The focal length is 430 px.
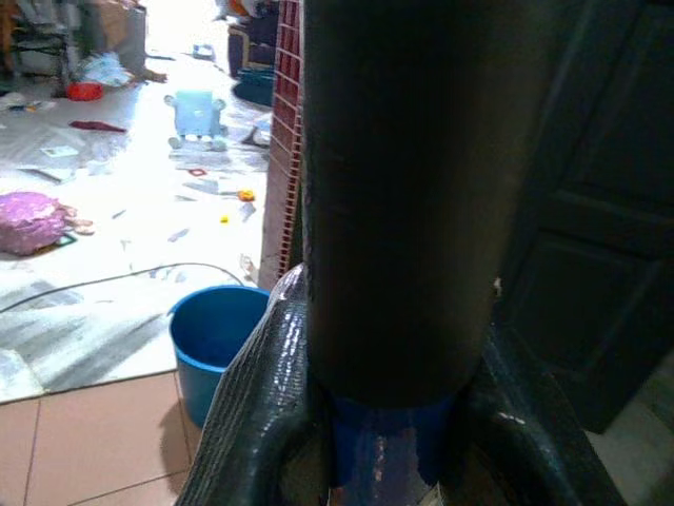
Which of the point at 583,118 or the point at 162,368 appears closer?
the point at 583,118

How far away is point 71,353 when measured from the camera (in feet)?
3.522

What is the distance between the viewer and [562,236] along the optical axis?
0.902 meters

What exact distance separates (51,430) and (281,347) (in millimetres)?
1093

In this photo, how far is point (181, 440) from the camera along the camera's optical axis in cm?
92.7

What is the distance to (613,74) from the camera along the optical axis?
31.85 inches

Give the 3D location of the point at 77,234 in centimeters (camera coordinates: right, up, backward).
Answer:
(-91.4, 4.5, -151.2)

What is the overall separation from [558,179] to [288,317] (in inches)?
36.76

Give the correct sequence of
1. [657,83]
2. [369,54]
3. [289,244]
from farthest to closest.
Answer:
[289,244]
[657,83]
[369,54]

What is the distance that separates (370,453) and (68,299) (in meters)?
1.407

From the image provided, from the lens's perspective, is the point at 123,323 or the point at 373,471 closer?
the point at 373,471

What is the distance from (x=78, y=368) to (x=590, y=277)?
1.200m

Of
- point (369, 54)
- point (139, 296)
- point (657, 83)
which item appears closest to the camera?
point (369, 54)

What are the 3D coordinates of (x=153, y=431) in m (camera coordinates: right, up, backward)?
(-0.399, -0.401, -0.933)

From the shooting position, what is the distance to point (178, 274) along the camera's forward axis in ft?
4.613

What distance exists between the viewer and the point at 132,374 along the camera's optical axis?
1046 mm

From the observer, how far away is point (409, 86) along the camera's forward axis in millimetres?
58

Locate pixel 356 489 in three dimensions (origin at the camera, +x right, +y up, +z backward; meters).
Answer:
(0.003, -0.041, -0.072)

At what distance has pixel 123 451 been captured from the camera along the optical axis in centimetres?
89.0

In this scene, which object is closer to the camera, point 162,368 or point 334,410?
point 334,410

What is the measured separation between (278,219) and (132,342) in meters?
0.513

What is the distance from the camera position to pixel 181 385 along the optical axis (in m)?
0.904

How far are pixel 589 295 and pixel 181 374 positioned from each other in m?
0.883
